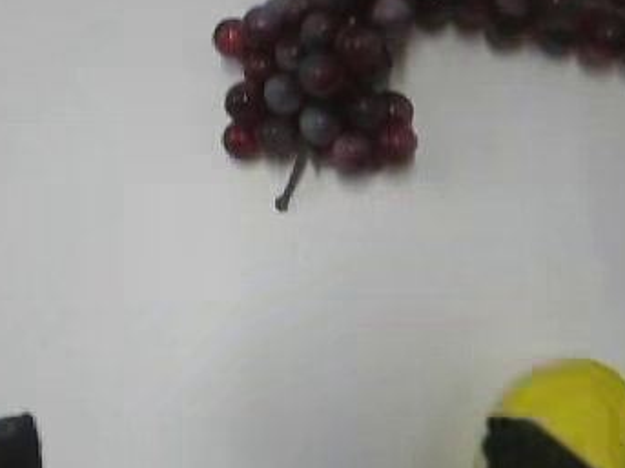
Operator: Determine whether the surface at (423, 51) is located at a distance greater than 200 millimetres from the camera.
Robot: Yep
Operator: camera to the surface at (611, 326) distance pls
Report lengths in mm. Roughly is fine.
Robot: I'd say 390 millimetres.
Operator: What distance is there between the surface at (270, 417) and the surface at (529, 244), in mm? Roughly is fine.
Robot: approx 135 millimetres
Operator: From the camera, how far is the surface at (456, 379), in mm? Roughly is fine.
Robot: It's roughly 388 millimetres from the lens.
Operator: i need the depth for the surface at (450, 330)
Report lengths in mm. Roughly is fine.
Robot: 391 millimetres or so.
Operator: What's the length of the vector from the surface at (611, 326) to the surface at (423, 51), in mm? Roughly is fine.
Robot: 144 millimetres
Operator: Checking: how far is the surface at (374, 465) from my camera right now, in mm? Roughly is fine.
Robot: Roughly 383 millimetres.
